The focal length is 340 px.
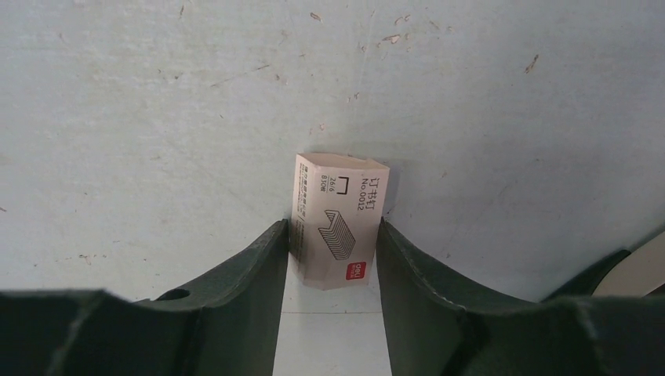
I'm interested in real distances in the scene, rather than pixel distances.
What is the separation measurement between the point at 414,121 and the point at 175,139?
0.316 ft

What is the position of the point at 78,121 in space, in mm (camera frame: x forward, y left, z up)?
(131, 100, 26)

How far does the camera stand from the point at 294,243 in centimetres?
14.2

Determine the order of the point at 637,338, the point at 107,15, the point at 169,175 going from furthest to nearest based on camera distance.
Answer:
the point at 169,175 → the point at 107,15 → the point at 637,338

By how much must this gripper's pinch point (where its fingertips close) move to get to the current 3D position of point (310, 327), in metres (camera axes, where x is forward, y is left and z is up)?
(0.026, 0.012, -0.056)

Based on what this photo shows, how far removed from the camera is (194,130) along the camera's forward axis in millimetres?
134

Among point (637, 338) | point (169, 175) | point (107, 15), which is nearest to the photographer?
point (637, 338)

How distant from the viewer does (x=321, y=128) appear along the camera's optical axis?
13.6 centimetres

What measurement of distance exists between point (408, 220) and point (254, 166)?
7.2 centimetres

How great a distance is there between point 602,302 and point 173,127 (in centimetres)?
14.0

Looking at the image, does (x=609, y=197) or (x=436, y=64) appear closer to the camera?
(x=436, y=64)

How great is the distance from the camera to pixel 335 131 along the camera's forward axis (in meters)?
0.136

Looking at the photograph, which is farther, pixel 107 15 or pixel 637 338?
pixel 107 15

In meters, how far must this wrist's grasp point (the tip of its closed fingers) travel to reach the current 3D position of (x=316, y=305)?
0.048

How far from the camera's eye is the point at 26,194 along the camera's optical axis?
0.142m

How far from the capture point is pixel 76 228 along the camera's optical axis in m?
0.149

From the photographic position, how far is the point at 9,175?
0.455 feet

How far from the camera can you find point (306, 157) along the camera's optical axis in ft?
0.432

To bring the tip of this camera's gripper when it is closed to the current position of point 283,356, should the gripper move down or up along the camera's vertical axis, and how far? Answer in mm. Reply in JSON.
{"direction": "down", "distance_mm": 74}

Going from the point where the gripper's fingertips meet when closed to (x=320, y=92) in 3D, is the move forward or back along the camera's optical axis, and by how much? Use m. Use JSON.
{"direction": "back", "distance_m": 0.019}

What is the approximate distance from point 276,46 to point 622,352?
124mm

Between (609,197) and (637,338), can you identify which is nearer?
(637,338)

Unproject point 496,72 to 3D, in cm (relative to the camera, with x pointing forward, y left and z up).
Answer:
(13.0, -6.2, 4.5)

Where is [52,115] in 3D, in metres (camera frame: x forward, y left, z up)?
(0.130, 0.110, 0.028)

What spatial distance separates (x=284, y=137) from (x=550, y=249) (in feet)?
0.449

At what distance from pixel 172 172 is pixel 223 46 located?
0.056 meters

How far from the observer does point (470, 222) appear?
155mm
